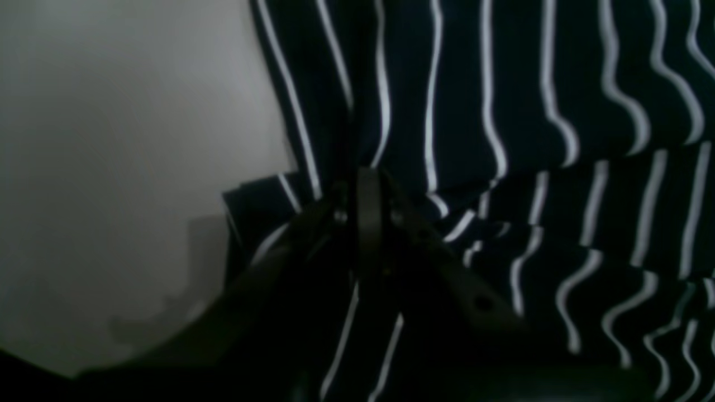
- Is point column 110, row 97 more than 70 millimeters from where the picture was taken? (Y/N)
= Y
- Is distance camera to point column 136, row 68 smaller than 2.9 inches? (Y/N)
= N
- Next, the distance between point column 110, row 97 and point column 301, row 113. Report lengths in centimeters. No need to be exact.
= 10
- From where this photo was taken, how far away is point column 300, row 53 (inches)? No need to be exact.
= 5
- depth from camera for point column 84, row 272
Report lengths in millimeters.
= 171
